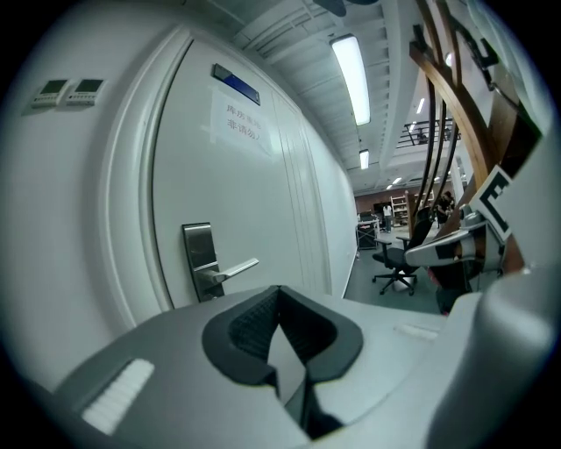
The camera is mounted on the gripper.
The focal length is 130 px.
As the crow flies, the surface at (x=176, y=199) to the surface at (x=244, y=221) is 7.8 inches.
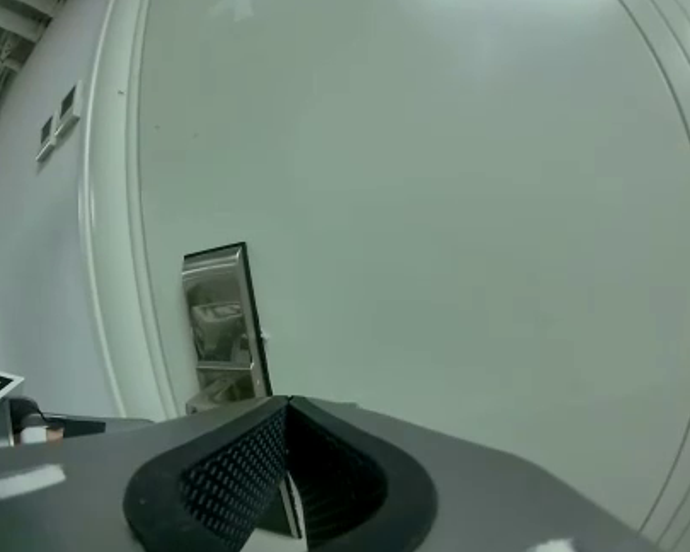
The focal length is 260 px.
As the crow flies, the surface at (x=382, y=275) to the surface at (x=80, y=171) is 15.0 inches.
